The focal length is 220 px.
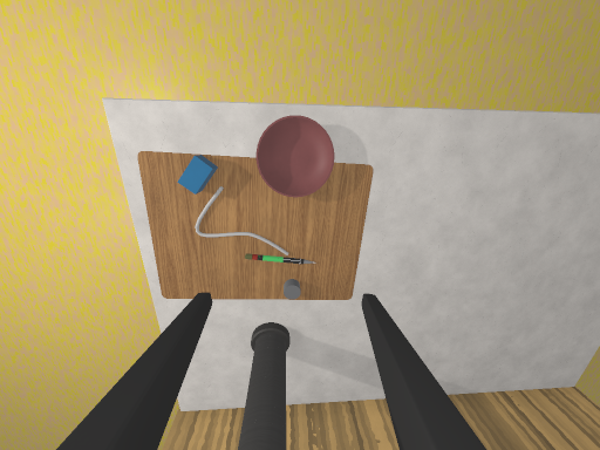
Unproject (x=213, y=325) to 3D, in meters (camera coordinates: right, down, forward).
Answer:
(-0.196, 0.228, 0.495)

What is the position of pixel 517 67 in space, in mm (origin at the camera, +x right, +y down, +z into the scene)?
(1016, -737, 1014)

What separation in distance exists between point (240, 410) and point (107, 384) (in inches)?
62.85

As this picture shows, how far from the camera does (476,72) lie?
1009 millimetres

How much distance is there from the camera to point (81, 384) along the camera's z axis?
4.863ft

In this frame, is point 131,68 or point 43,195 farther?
point 43,195

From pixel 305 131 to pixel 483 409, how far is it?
86.8cm

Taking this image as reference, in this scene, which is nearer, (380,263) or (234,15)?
(380,263)

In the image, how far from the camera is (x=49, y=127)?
38.18 inches

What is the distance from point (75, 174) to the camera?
104.1 centimetres

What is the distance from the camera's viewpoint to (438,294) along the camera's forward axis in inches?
20.01

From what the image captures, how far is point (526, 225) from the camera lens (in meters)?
0.462

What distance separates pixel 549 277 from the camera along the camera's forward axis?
51.3 centimetres

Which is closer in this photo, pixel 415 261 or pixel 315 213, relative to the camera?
pixel 315 213

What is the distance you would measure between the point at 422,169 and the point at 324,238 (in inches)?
8.91

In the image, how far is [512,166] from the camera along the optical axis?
417 mm

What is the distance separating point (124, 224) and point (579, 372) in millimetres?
1861
